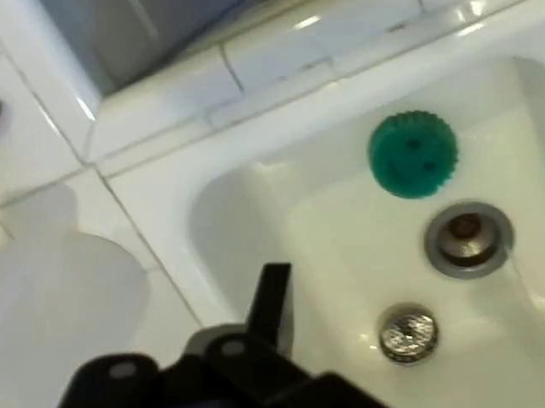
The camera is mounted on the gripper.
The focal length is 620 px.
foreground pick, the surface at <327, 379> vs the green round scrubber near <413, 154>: The surface at <327, 379>.
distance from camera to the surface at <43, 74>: 51.7cm.
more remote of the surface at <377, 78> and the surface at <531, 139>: The surface at <531, 139>.
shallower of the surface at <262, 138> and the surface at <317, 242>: The surface at <262, 138>.
